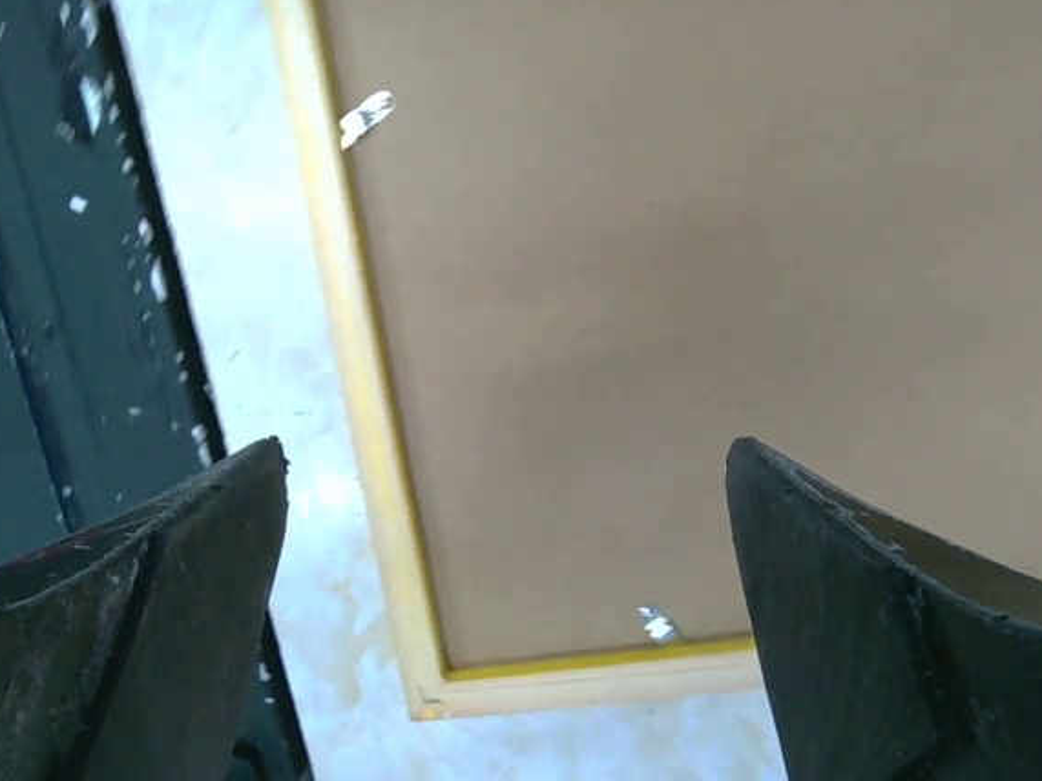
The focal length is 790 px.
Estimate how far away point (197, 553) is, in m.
0.105
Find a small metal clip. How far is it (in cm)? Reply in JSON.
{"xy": [375, 110], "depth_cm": 27.0}
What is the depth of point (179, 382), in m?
0.293
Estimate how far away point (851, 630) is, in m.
0.094
